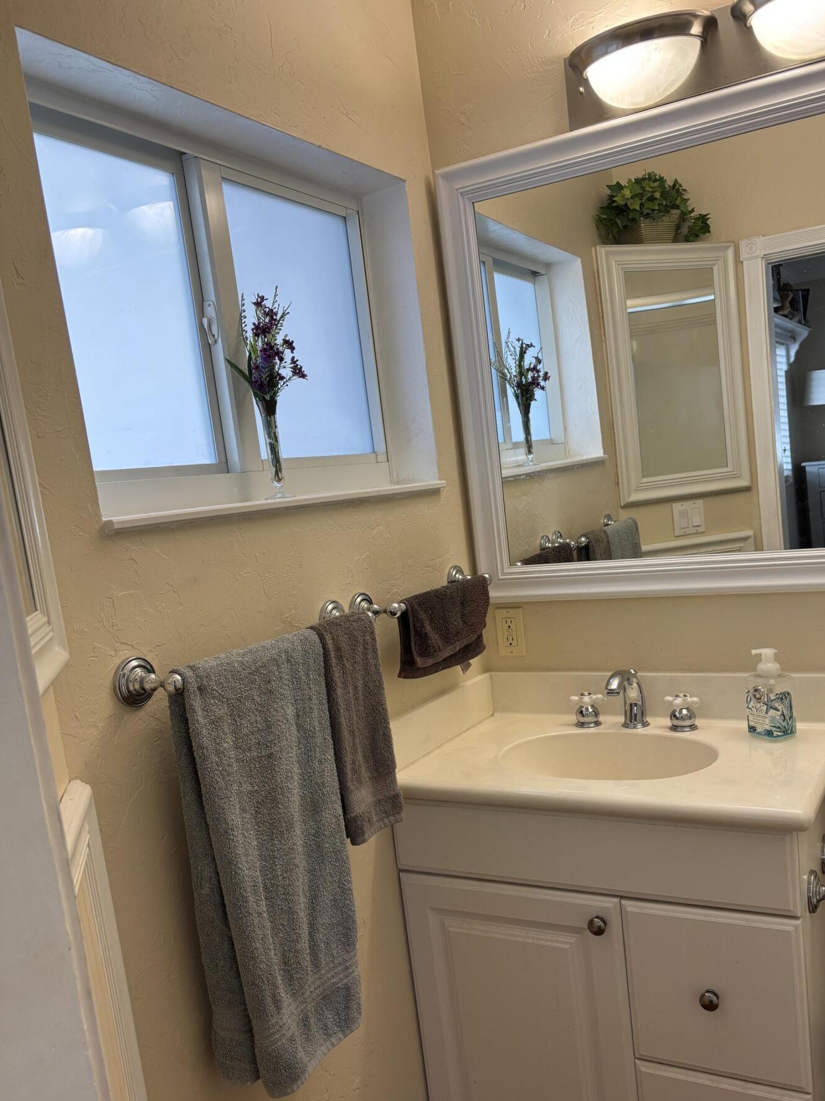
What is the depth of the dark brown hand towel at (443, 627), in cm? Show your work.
Opposite edges: (462, 577), (462, 669)
True size ≈ 19.0 cm
Size in pixels = 669 − 577 = 92 px
Focal length ≈ 930 px
Distance from the camera = focal length × true size ÷ size in pixels = 930 × 19.0 ÷ 92 = 192.1 cm
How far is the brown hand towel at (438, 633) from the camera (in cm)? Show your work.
Opposite edges: (462, 577), (462, 669)
True size ≈ 19.0 cm
Size in pixels = 669 − 577 = 92 px
Distance from the camera = focal length × true size ÷ size in pixels = 930 × 19.0 ÷ 92 = 192.1 cm
